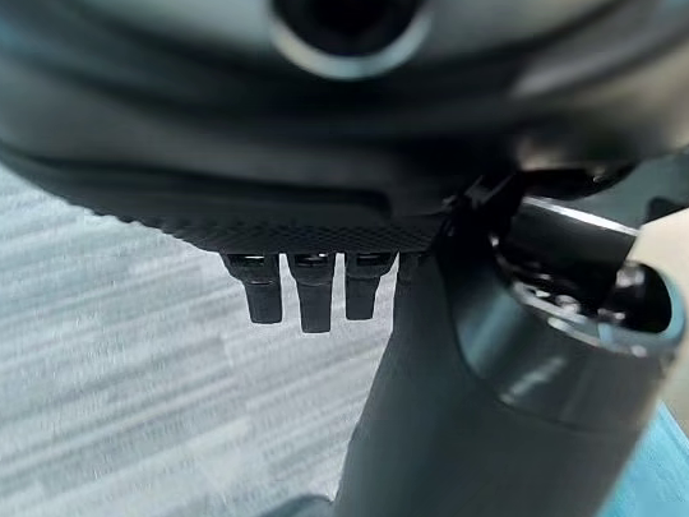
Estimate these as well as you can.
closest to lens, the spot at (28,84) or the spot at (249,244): spot at (28,84)
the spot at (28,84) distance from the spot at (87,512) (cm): 64
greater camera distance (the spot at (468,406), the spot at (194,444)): spot at (194,444)
